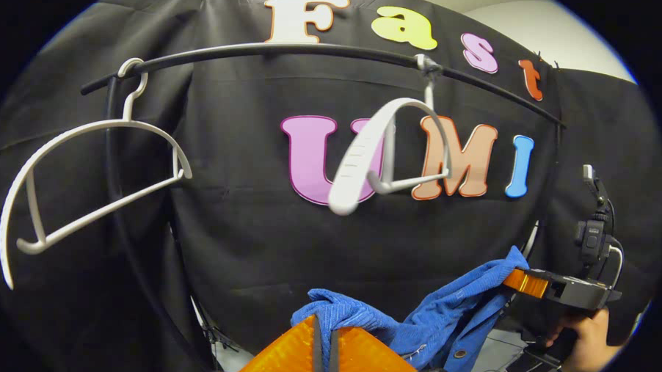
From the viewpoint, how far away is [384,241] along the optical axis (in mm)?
707

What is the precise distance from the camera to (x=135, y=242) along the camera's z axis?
1.300 ft

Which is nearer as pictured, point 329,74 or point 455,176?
point 329,74

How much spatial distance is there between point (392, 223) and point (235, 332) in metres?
0.75

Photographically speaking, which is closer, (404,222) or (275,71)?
(275,71)

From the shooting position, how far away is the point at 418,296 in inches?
30.41

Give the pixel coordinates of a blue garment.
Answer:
(434, 318)

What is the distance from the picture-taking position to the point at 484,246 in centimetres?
75.8

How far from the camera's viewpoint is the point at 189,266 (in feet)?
1.98

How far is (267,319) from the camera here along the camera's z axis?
68.4 cm

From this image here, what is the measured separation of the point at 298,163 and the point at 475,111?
2.090 ft

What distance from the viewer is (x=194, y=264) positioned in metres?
0.61

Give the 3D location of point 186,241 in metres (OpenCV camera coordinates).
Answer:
(-0.434, 0.177, 0.587)

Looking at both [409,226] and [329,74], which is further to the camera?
[409,226]

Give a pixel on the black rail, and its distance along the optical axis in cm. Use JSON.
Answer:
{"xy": [324, 50], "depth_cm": 21.6}

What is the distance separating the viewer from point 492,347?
80.9 centimetres

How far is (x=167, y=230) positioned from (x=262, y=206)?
0.29 metres

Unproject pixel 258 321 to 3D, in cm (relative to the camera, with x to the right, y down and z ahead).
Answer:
(-26.0, 54.2, 68.1)

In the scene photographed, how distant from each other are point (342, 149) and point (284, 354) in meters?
0.59
